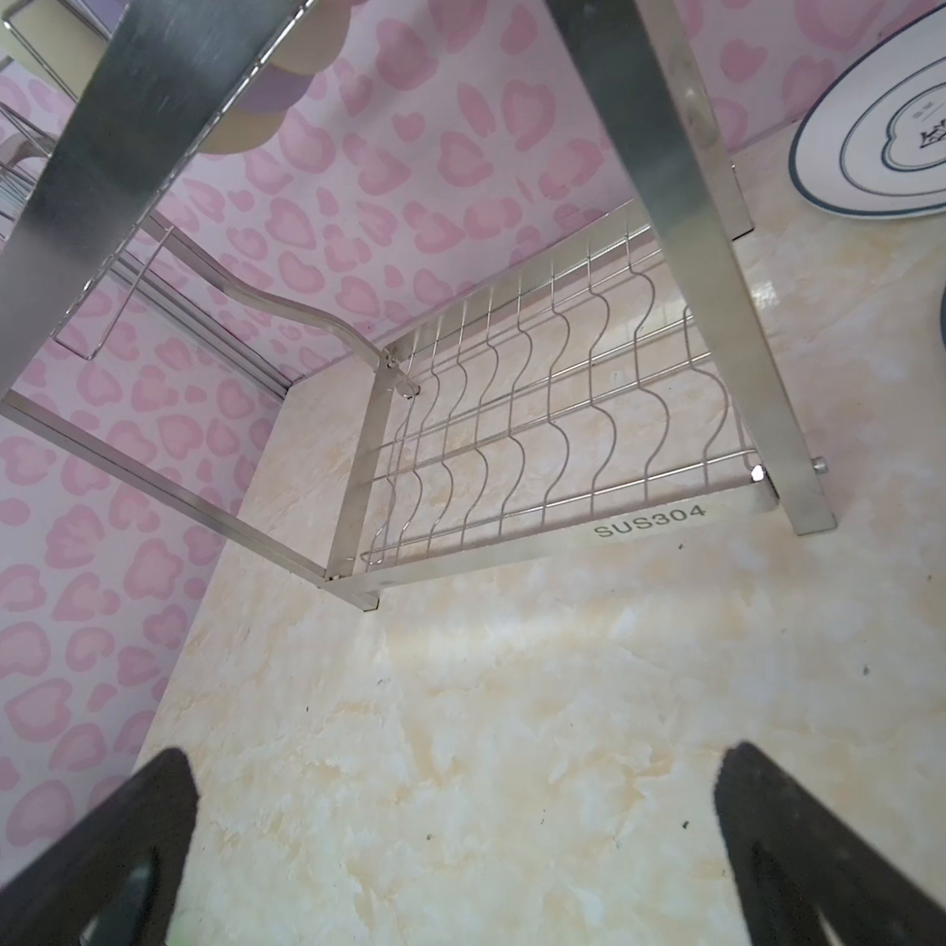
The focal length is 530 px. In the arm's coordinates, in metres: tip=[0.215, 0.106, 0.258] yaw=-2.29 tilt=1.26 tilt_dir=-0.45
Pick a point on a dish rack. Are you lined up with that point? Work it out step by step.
Dish rack: at (578, 408)
Where the gripper would land if lowered straight down: (794, 873)
Gap right in the image ≈ -0.049 m
Gap up in the image ≈ 0.319 m
Image right, in the arm's axes = (cos(yaw), sin(yaw)) = (cos(-2.29), sin(-2.29)) = (-0.659, -0.752)
Image up, in the arm's axes = (-sin(yaw), cos(yaw)) = (0.752, -0.659)
Move = gap right × image right + gap up × image up = -0.049 × (-0.659, -0.752) + 0.319 × (0.752, -0.659) = (0.272, -0.173) m
Goal = tip + move = (0.215, 0.106) + (0.272, -0.173) = (0.487, -0.067) m
Length of the move = √(0.272² + (-0.173)²) = 0.322 m
Lined up (within 0.02 m)? 0.322 ≥ 0.02, so no
